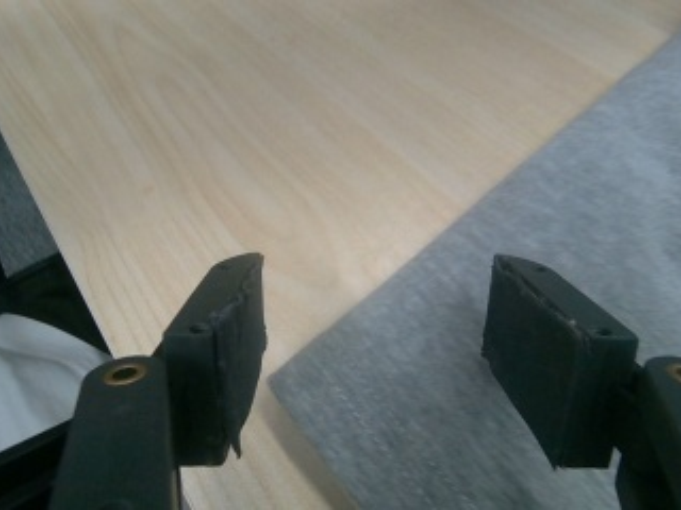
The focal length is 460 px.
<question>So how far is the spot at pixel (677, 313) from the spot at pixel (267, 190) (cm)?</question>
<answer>About 13.4 centimetres</answer>
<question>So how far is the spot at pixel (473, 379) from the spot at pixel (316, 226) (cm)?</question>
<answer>About 6.8 centimetres</answer>
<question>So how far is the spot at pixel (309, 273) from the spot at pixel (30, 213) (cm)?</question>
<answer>About 111.0 centimetres</answer>
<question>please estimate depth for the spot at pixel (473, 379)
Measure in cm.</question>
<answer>About 13.1 centimetres</answer>
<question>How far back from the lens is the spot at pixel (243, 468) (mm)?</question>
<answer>About 125 millimetres</answer>
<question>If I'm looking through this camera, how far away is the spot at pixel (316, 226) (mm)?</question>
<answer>About 155 millimetres</answer>
